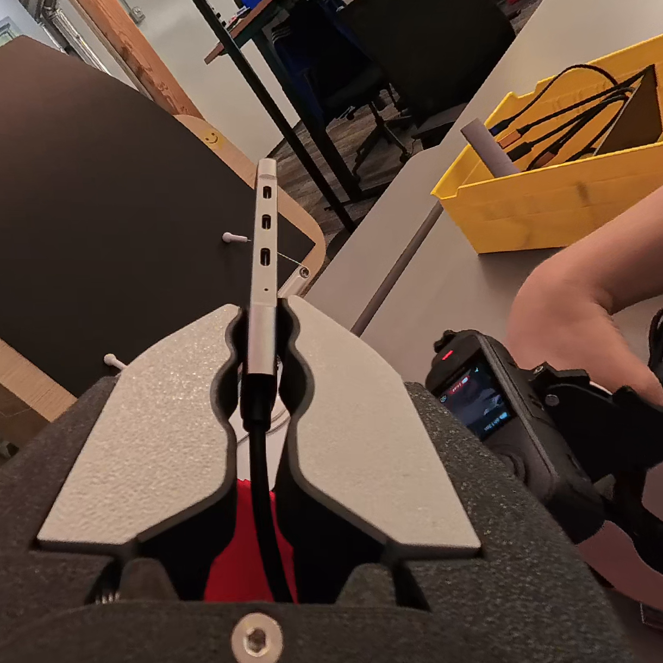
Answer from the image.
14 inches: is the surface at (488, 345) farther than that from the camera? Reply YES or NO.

NO

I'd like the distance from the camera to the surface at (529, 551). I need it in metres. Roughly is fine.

0.07 metres

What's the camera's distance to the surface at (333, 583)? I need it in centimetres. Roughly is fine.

29 centimetres

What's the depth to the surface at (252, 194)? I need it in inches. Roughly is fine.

19 inches

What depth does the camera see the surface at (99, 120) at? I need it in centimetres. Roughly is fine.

43 centimetres

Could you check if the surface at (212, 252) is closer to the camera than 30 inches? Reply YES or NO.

YES

